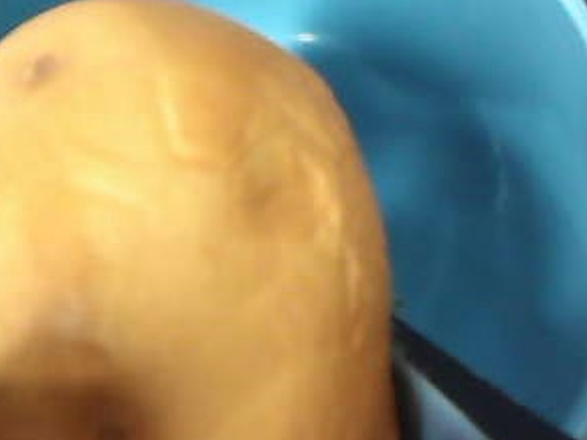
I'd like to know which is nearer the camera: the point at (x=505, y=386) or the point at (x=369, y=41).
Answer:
the point at (x=505, y=386)
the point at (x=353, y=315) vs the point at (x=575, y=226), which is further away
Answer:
the point at (x=575, y=226)
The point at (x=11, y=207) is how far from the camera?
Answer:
approximately 90 millimetres
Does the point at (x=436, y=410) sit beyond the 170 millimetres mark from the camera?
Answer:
no
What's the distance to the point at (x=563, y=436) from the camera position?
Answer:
approximately 102 millimetres
